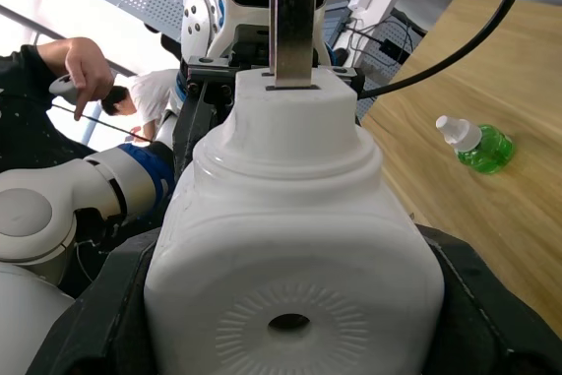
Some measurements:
1. From this vantage point, how far off is the metal prong at [291, 11]?
about 6.9 cm
2. From this vantage point, how far off is the bottle at [484, 149]?
about 39.2 cm
3. Find the true width of the bottle at [484, 149].
about 4.4 cm
4. Can you estimate how far the bottle at [484, 149] is from the metal prong at [291, 11]?
about 40.1 cm
